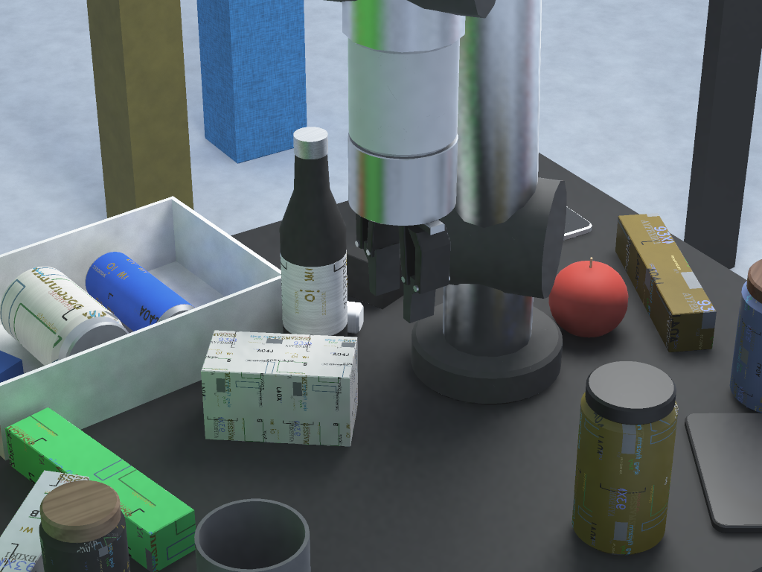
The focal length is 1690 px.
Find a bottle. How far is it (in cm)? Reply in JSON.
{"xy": [313, 245], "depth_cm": 148.9}
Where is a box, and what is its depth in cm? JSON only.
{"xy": [665, 283], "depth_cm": 161.7}
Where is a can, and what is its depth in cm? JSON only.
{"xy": [132, 292], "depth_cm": 158.7}
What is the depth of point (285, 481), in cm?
142.1
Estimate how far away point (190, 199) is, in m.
3.12
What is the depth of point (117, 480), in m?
1.36
